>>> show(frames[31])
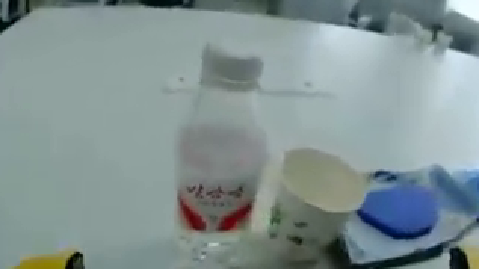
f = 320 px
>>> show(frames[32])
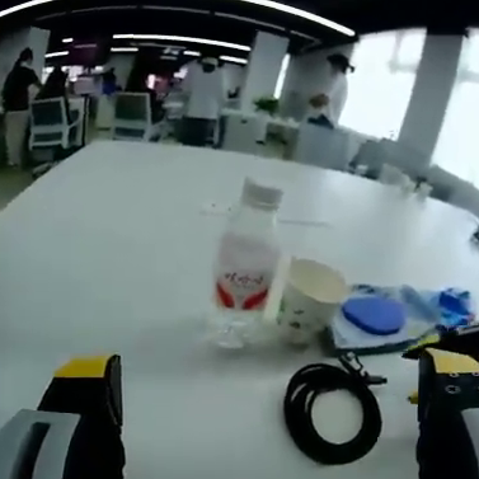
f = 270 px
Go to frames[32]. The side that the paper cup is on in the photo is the right.
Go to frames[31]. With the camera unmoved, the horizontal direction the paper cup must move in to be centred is left.
